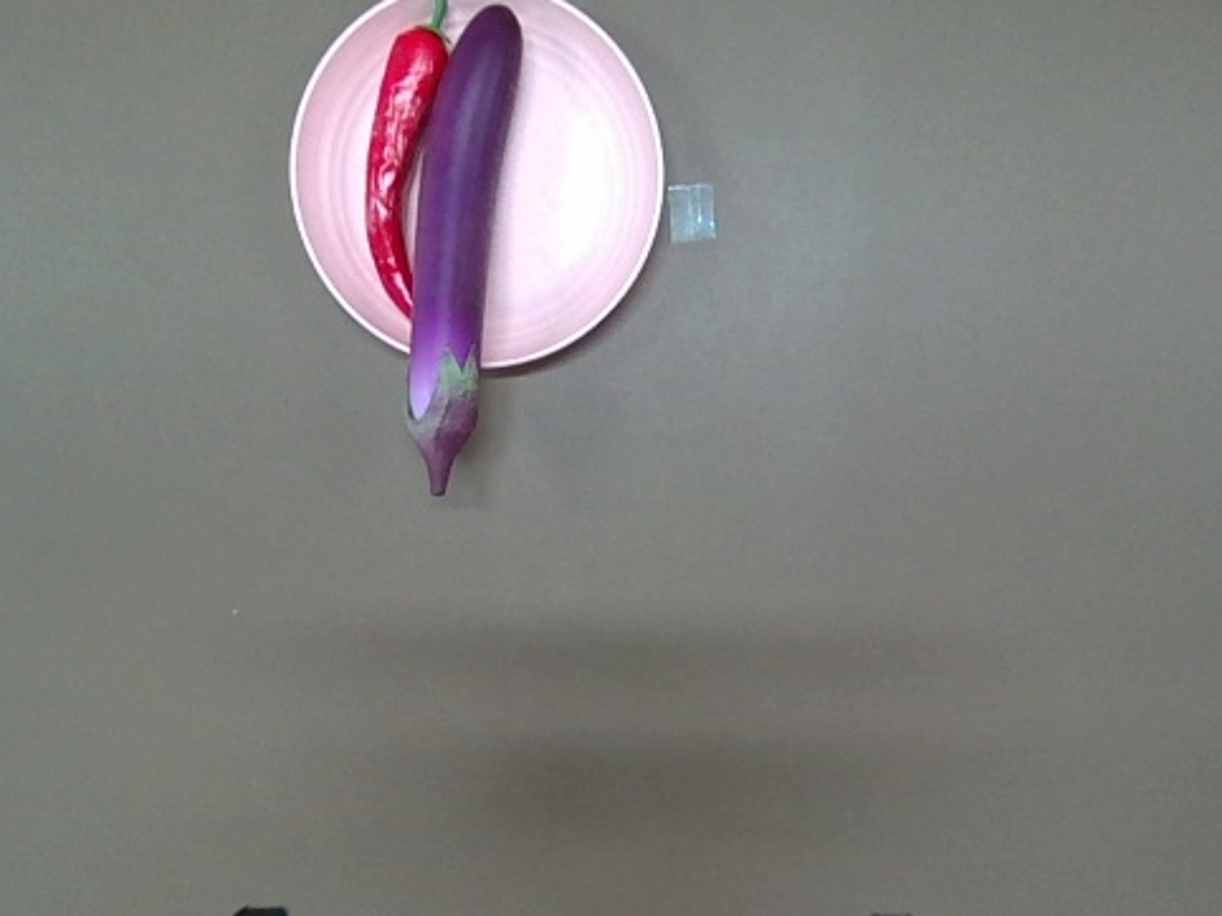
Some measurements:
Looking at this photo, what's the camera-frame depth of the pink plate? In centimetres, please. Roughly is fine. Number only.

53

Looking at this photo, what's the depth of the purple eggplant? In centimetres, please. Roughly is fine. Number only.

49

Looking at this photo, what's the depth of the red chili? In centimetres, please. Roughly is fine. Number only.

50

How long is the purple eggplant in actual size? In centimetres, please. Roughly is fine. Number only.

23

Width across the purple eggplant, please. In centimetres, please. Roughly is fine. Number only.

4

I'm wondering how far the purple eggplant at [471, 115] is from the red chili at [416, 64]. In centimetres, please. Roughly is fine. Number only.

5

